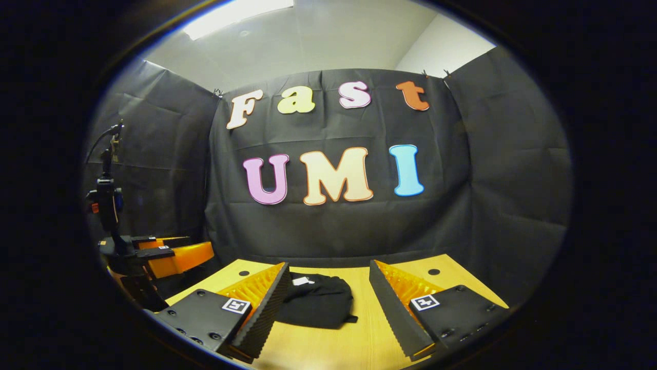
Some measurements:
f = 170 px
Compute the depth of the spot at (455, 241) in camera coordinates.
75.5 cm
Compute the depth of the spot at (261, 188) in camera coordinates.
88.3 cm
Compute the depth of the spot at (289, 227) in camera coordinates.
87.8 cm
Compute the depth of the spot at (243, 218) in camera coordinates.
88.8 cm
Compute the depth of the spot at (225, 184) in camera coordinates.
87.4 cm
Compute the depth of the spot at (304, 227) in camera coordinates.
86.9 cm
